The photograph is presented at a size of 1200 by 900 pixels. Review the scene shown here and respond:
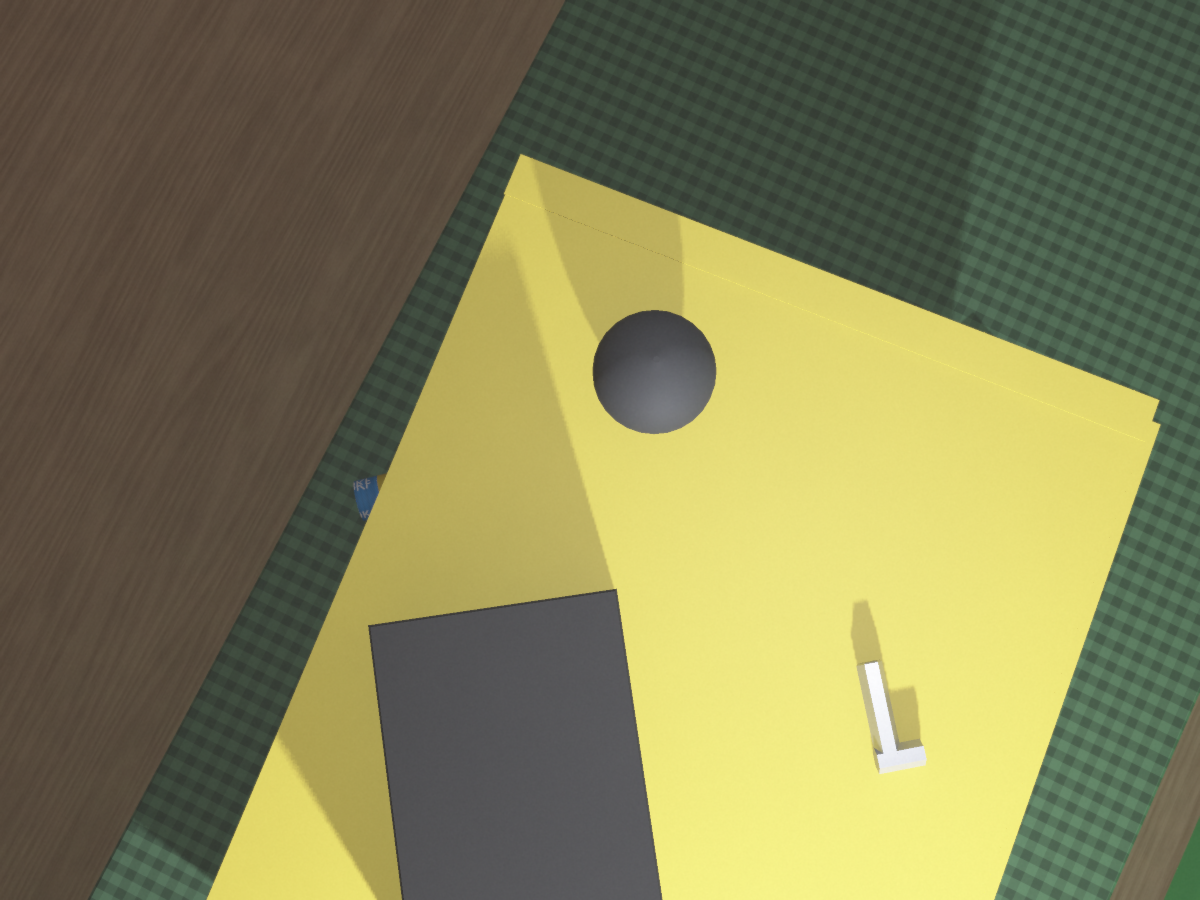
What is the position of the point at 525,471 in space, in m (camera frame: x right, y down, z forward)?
(-0.027, 0.008, 0.539)

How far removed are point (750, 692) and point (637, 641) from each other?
4.5 cm

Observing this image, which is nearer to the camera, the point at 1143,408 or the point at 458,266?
the point at 1143,408

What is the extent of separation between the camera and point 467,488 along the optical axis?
0.54 metres

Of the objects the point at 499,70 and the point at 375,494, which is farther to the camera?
the point at 499,70

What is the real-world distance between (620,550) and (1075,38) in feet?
2.05

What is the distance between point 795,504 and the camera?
537mm

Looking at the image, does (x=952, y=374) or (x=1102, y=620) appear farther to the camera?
(x=1102, y=620)

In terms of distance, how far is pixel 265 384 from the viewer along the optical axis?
156.0 centimetres

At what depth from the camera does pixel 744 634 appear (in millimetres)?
531

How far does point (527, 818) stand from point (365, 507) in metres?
0.45

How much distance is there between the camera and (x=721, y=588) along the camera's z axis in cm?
53.3

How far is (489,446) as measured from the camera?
540 mm

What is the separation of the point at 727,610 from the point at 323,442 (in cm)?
107.6

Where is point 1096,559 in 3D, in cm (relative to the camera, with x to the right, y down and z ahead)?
(18.1, 4.0, 53.4)

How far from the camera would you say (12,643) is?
1.52 meters

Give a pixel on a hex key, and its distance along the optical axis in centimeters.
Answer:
(885, 724), 51.8 centimeters

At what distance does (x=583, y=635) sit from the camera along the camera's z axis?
1.621 feet
